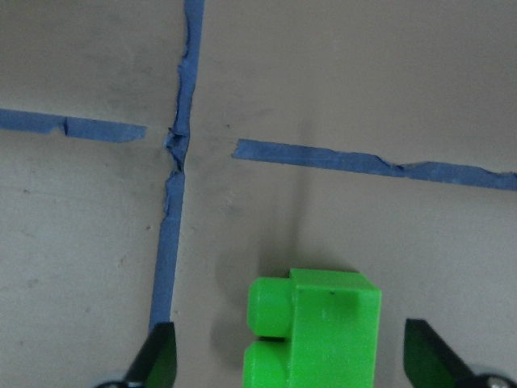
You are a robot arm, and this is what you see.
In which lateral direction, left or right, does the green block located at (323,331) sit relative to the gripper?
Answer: right
